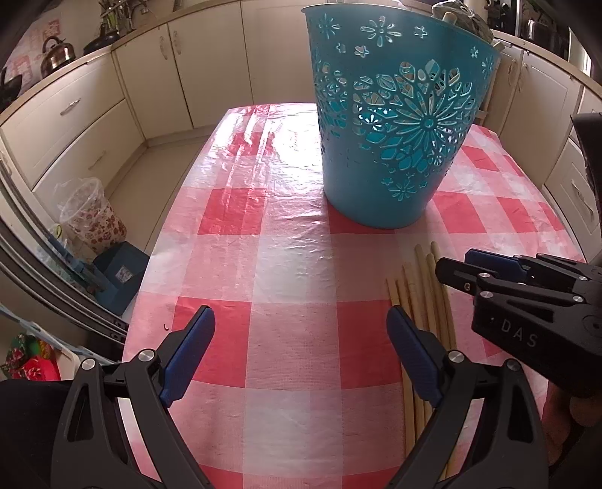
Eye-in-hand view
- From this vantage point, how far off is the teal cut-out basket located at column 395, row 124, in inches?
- Somewhere near 4.2 inches.
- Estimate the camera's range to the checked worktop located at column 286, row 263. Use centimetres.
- Depth: 16.6 centimetres.
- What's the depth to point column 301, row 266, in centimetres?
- Close to 16.4 centimetres.
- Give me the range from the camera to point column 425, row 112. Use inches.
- Point column 425, row 112 sits about 3.7 inches away.
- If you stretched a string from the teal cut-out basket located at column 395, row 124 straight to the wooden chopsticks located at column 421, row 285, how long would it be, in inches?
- Around 4.4 inches, point to point.
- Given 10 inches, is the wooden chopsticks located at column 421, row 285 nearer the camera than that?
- yes
